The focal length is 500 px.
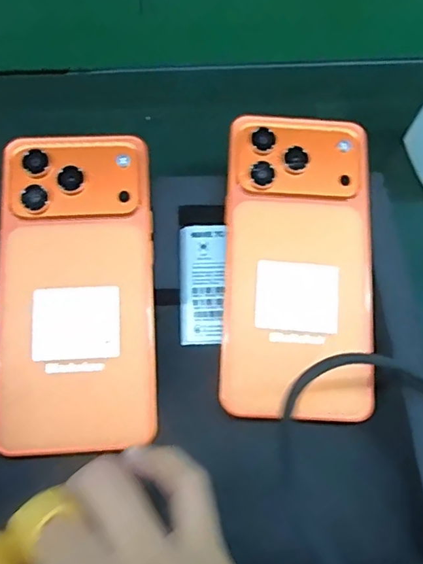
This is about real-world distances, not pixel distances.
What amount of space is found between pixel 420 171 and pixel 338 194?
86 mm

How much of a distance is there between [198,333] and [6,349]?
3.76 inches

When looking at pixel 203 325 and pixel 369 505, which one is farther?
pixel 203 325

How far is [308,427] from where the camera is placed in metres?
0.24

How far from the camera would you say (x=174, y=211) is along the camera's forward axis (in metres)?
0.28

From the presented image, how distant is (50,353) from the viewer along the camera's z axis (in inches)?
9.61

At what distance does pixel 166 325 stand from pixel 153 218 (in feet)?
0.19

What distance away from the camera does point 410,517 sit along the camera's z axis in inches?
8.73

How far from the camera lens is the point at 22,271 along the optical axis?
0.838 feet

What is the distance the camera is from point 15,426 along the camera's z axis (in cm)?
23.3

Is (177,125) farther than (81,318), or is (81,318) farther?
(177,125)

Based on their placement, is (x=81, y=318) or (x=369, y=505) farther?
(x=81, y=318)

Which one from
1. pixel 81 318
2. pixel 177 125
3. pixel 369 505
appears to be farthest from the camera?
pixel 177 125

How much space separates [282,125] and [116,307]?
5.25 inches

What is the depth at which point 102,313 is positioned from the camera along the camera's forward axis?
0.817 ft

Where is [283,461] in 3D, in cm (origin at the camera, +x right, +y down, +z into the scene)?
(3.4, 8.4, 23.6)

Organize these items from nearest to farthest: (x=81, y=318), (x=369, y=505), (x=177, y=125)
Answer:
1. (x=369, y=505)
2. (x=81, y=318)
3. (x=177, y=125)

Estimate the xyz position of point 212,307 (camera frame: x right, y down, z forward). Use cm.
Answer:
(0.1, 1.4, 27.6)

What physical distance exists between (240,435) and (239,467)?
1.5 centimetres

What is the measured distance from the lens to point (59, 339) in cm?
24.6

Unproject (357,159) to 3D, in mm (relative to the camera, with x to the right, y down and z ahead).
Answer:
(81, -67, 277)

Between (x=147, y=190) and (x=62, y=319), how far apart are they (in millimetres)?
81

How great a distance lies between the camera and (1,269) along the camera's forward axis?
0.833 ft
